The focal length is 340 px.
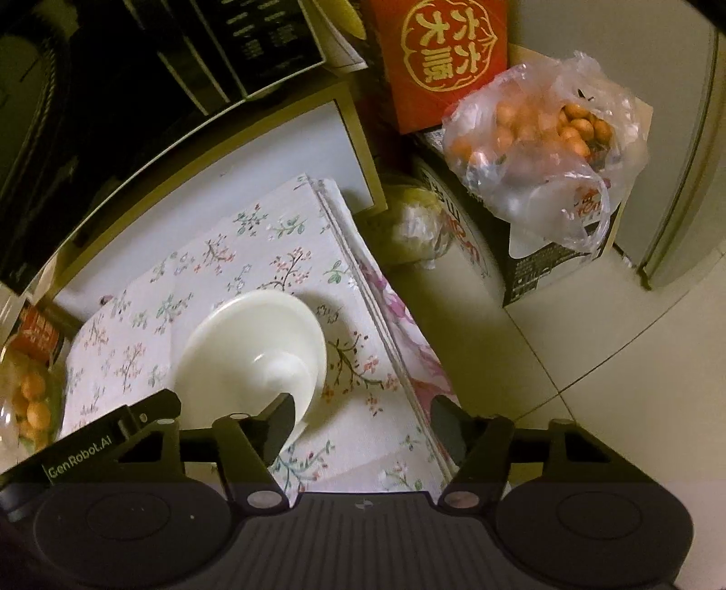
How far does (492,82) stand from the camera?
14.82 inches

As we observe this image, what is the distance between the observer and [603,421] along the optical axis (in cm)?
40.4

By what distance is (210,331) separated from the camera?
21.9cm

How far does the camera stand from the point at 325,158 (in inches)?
13.89

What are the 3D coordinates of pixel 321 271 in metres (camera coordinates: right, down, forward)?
(-0.035, -0.038, 0.264)

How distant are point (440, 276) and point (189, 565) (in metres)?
0.597

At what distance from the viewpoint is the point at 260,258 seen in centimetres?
29.9

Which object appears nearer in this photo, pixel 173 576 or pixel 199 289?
pixel 173 576

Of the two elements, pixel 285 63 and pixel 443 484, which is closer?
pixel 443 484

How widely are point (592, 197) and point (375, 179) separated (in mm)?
262

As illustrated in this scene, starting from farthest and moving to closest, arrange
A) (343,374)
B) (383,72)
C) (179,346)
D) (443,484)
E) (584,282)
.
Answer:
(584,282) > (383,72) > (179,346) > (343,374) > (443,484)

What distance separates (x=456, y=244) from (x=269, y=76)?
0.471 meters

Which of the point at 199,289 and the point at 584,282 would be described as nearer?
the point at 199,289

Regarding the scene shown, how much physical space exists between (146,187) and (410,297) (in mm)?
454

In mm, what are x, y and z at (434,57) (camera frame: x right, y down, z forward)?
(97, -371, 362)

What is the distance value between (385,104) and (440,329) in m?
0.379

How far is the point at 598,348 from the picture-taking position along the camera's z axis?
1.494ft

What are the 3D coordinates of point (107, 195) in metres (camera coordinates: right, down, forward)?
(-0.248, -0.119, 0.235)

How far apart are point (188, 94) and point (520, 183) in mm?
342

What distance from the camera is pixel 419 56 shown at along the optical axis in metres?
0.358

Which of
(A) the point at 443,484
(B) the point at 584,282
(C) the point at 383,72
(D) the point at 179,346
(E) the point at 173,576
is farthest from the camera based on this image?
(B) the point at 584,282

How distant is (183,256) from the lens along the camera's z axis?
1.110 feet

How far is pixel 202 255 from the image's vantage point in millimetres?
330
